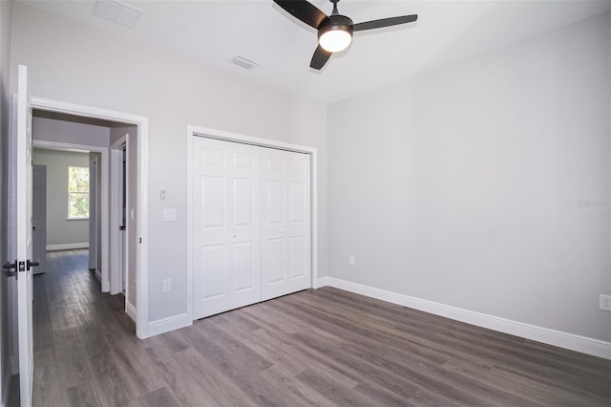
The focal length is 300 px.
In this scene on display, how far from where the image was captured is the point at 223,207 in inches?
143

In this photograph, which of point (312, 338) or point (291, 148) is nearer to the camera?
point (312, 338)

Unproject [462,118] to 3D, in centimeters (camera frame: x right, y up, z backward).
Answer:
(176, 95, -331)

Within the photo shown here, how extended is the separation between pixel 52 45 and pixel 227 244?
8.09ft

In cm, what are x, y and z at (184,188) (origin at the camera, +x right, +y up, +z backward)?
(-132, 16, -323)

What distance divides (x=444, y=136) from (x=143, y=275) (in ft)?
11.8

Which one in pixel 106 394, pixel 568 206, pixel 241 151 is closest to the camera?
pixel 106 394

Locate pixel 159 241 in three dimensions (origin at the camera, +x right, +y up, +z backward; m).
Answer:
(-1.50, -0.39, -3.06)

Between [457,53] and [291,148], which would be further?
[291,148]

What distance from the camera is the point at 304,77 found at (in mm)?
3742

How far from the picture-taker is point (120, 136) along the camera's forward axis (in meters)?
3.92

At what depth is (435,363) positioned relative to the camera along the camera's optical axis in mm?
2443

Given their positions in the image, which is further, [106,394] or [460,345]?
[460,345]

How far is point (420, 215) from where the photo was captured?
12.0ft

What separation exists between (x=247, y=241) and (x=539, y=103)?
348 cm

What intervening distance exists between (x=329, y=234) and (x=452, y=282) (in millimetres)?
1940

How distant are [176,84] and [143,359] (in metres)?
2.69

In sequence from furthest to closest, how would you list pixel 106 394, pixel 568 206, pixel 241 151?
pixel 241 151, pixel 568 206, pixel 106 394

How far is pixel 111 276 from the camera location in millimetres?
4320

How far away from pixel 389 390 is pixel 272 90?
3645 mm

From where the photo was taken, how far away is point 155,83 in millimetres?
3029

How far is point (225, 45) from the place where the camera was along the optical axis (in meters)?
2.96

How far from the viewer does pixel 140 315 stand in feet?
9.61
